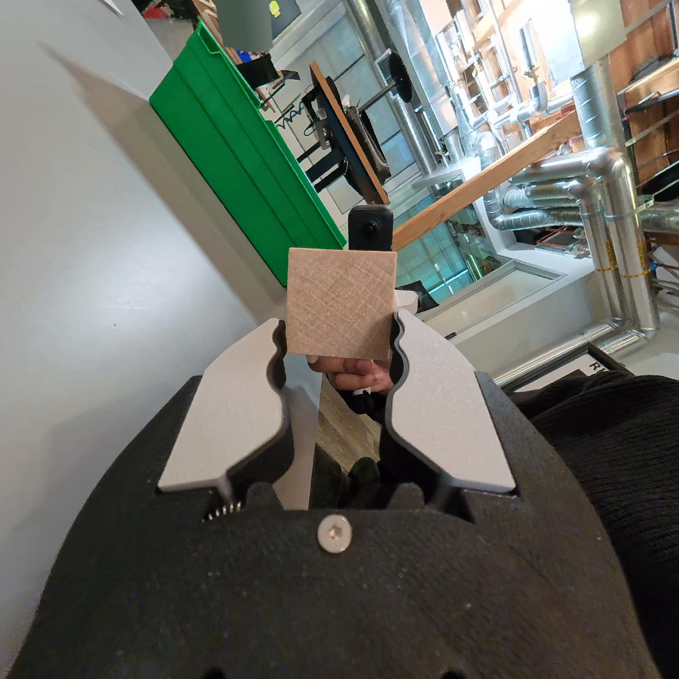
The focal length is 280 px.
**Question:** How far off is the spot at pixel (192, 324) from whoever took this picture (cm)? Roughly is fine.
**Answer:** Measured from the camera, the spot at pixel (192, 324) is 20 cm away.

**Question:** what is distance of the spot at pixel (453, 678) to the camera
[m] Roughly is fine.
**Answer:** Relative to the camera, the spot at pixel (453, 678) sits at a depth of 0.04 m.

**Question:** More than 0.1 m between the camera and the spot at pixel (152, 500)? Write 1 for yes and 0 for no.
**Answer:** 0

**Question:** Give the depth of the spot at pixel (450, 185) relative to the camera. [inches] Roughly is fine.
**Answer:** From where the picture was taken, the spot at pixel (450, 185) is about 189 in away.

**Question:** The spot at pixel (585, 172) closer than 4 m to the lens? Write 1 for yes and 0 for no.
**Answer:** 1

